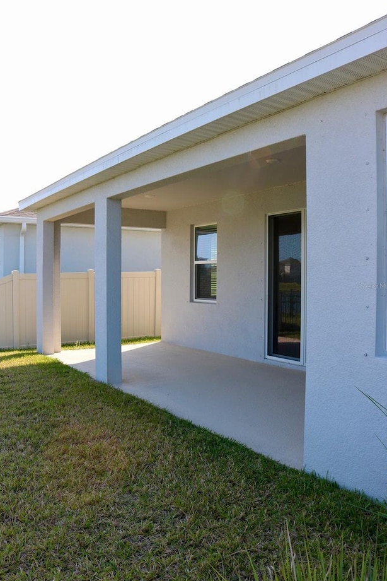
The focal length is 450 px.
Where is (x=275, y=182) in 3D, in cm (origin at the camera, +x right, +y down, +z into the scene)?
(136, -179, 741)

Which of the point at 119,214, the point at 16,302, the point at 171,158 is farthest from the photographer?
the point at 16,302

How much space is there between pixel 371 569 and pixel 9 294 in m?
9.69

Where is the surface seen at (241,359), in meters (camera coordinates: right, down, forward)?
(0.92, 1.32, 8.63)

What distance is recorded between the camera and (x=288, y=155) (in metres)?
5.51

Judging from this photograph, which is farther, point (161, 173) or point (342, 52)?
point (161, 173)

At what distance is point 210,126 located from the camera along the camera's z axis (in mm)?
4300

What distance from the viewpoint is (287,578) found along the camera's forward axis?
63.1 inches

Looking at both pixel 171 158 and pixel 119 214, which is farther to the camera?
pixel 119 214

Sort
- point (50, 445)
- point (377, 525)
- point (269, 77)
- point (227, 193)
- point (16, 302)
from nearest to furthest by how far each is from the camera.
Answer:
point (377, 525) < point (269, 77) < point (50, 445) < point (227, 193) < point (16, 302)

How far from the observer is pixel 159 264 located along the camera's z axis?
16.8 m

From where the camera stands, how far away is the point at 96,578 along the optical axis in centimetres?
255

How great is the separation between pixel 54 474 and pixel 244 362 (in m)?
5.00

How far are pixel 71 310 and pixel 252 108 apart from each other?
857cm

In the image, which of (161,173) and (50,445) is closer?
(50,445)

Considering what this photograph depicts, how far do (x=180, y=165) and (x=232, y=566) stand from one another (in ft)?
13.2

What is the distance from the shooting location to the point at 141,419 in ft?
16.9

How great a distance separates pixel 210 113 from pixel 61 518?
3.53 meters

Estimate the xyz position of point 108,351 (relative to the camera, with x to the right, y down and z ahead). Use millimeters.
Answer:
(-1303, 932, 6843)

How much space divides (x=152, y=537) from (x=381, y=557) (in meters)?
1.38

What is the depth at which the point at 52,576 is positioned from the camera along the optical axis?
257 cm

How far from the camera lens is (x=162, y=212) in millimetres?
10954

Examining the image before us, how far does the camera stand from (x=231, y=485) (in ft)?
11.6
